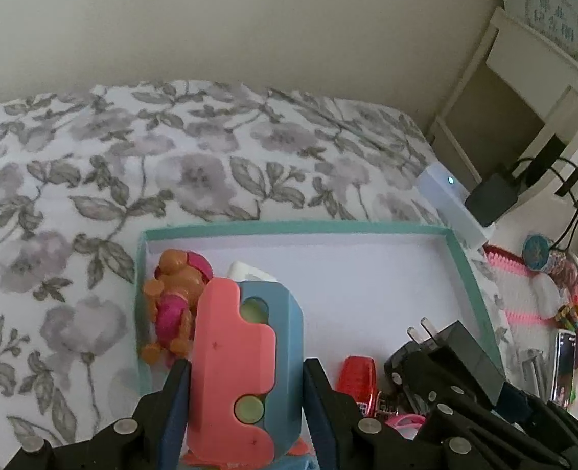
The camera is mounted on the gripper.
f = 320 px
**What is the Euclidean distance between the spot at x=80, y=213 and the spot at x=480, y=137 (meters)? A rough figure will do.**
The vector from the spot at x=80, y=213 to the spot at x=480, y=137 has a length of 0.62 m.

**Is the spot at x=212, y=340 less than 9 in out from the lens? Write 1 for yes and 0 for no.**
1

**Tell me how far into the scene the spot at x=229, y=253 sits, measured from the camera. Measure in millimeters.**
From the lens, the spot at x=229, y=253 is about 235 mm away.

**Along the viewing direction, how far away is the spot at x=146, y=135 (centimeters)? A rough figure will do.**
Relative to the camera, the spot at x=146, y=135 sits at a depth of 30 cm.

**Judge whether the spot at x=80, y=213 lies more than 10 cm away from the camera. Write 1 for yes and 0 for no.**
1

